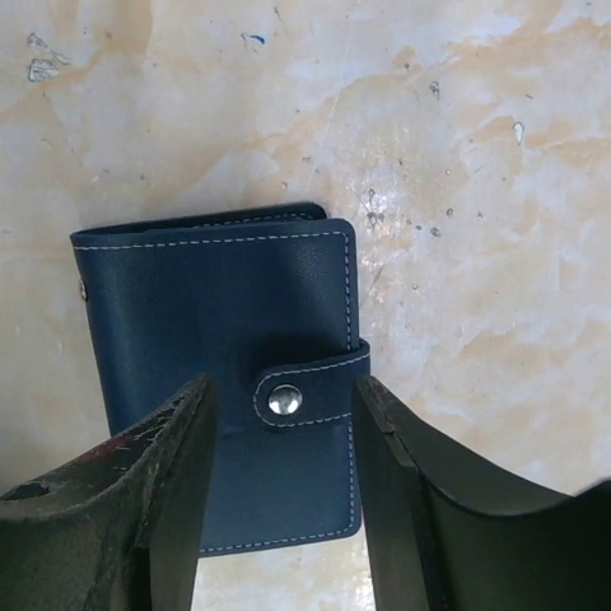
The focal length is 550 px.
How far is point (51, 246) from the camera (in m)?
0.160
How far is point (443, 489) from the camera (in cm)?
7.3
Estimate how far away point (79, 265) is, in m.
0.155
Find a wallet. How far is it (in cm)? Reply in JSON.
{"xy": [219, 292], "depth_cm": 15.8}
